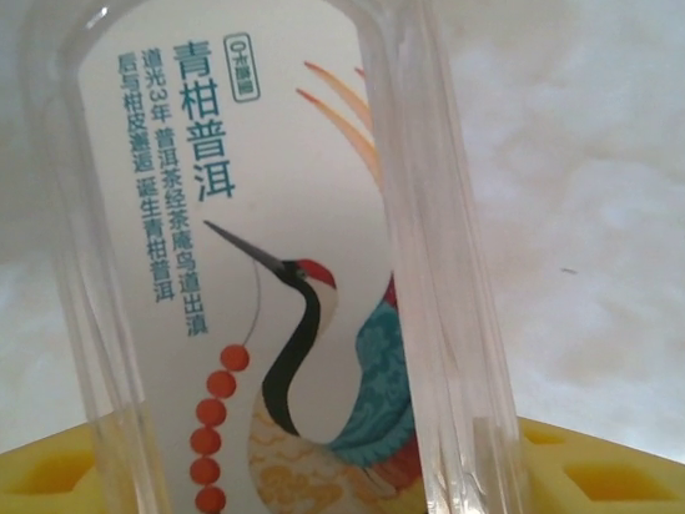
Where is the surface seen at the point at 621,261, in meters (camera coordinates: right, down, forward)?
(0.094, 0.001, 0.164)

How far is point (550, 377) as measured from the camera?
0.166 metres

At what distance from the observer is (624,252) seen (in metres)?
0.164

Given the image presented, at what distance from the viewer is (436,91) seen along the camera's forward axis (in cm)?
15.8

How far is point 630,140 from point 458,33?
0.221 ft

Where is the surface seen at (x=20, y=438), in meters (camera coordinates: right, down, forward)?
(-0.107, 0.060, 0.160)

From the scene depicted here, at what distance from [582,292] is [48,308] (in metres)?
0.177

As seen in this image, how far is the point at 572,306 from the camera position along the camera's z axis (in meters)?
0.165

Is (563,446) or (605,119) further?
(605,119)

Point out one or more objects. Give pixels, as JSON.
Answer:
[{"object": "clear crane-label bottle", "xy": [282, 262]}]

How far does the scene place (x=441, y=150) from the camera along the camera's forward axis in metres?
0.159

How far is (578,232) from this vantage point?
0.536ft

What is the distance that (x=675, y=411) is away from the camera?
168mm

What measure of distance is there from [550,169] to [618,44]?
0.046 metres

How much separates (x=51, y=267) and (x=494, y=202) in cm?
14.6

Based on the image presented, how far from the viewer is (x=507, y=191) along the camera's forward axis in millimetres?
162
